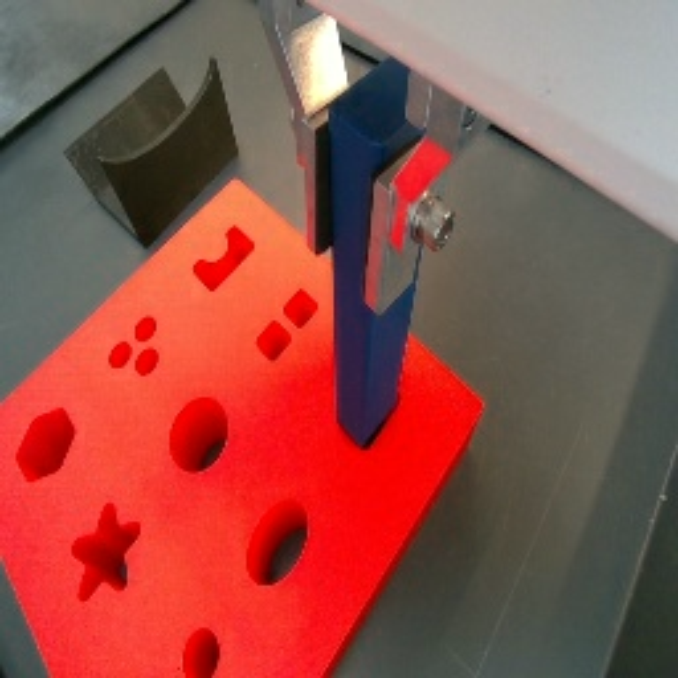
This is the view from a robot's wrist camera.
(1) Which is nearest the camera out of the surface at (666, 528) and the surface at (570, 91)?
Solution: It looks like the surface at (570, 91) is nearer.
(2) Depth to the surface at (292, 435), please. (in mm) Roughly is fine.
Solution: The surface at (292, 435) sits about 239 millimeters away.
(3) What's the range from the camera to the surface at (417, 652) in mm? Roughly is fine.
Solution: 233 millimeters, roughly.
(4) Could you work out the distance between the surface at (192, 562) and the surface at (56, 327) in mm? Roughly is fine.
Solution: It comes to 230 millimeters.
